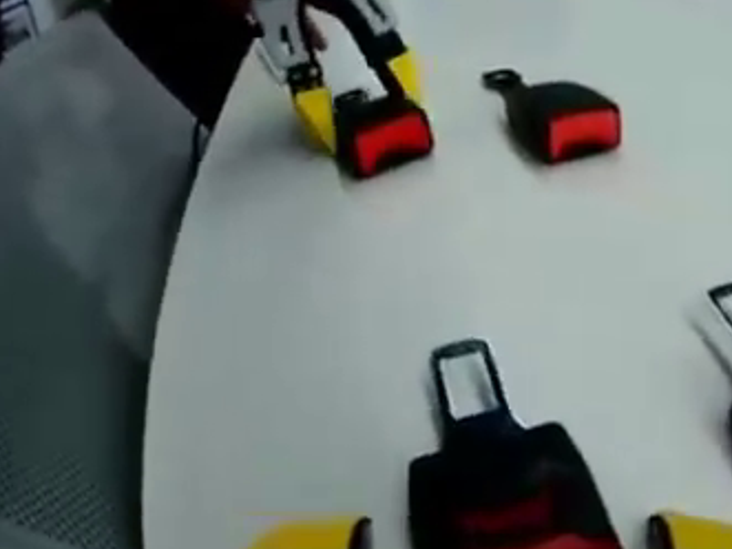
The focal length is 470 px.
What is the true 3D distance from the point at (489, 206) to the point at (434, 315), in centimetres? 7.4
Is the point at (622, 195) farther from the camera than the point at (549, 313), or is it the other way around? point at (622, 195)
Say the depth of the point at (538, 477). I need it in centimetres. 9.4
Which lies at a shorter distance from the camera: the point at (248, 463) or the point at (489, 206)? point at (248, 463)
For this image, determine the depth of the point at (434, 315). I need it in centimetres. 18.3
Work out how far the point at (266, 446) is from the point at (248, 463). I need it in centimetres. 1.0
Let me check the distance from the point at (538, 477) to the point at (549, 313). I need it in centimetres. 8.6
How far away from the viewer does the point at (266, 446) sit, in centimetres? 16.1
